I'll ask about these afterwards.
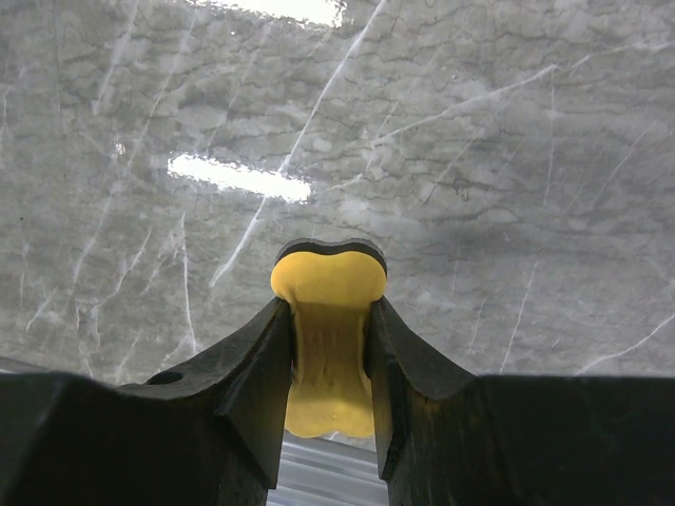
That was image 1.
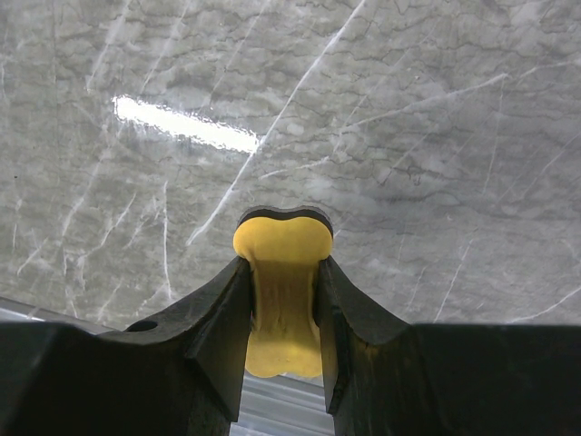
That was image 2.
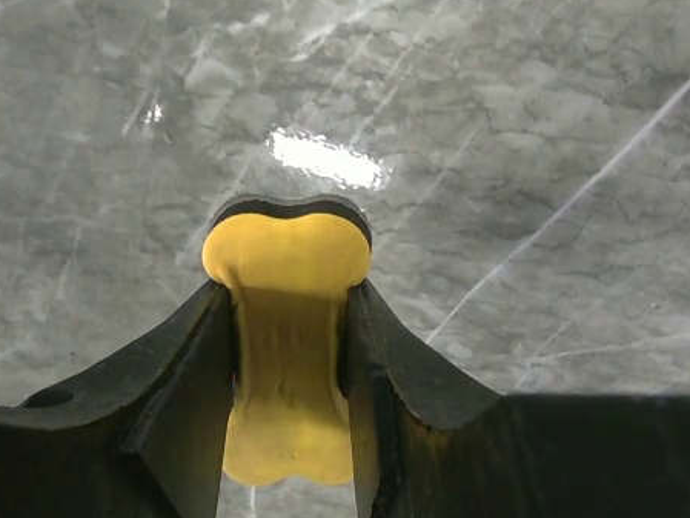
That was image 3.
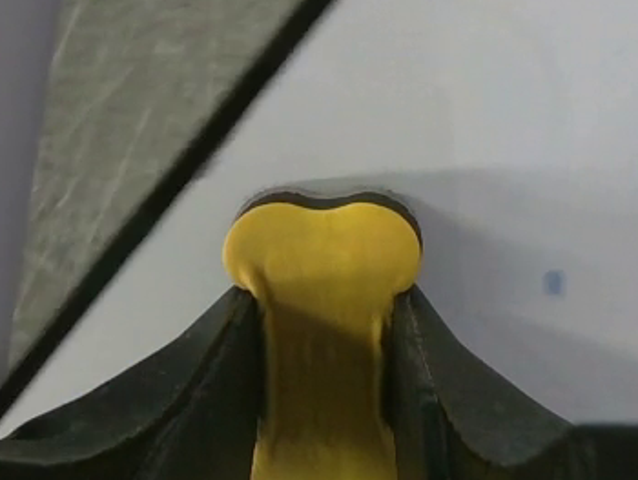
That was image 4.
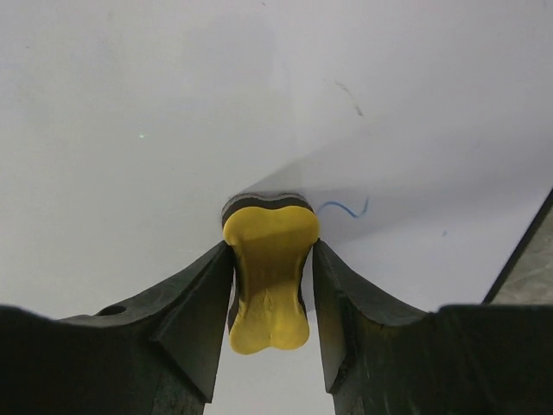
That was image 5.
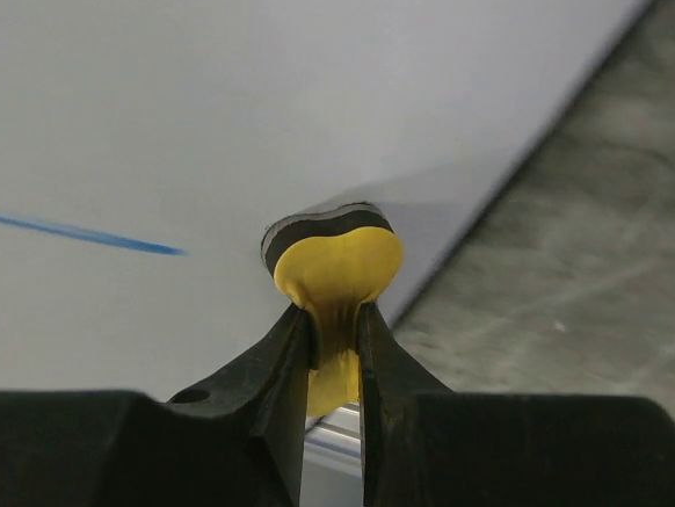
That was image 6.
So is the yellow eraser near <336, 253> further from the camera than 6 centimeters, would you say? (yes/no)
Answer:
Yes
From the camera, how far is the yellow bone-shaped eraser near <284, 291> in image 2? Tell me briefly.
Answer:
Roughly 13.4 centimeters from the viewpoint.
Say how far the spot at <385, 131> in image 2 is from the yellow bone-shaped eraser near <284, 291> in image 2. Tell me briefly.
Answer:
approx 12.4 centimeters
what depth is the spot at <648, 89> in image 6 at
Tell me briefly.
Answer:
Close to 15.7 centimeters.
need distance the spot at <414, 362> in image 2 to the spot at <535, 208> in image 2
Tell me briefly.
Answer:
Close to 23.4 centimeters.
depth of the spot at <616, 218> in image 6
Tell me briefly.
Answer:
That's 18.2 centimeters.
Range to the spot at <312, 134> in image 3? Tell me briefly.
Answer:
I'd estimate 23.6 centimeters.
